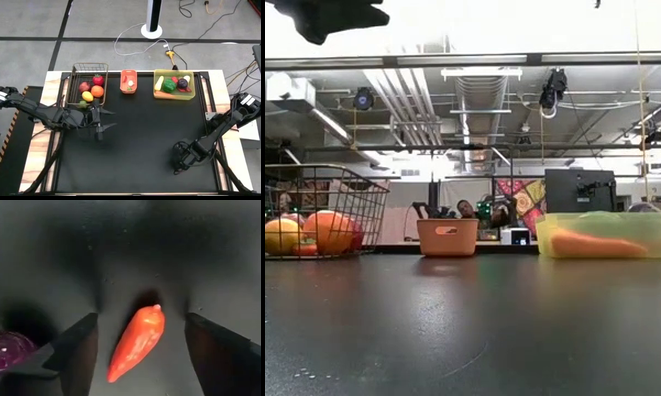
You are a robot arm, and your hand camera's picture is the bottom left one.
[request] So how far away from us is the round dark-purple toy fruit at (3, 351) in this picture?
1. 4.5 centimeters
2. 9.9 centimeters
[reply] 2.
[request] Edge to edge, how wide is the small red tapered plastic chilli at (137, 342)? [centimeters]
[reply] 1.5 centimeters
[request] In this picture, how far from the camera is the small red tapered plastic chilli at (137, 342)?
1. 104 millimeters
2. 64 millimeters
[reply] 1.
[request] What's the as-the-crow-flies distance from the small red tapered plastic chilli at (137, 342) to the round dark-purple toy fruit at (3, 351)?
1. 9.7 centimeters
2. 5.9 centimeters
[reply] 2.
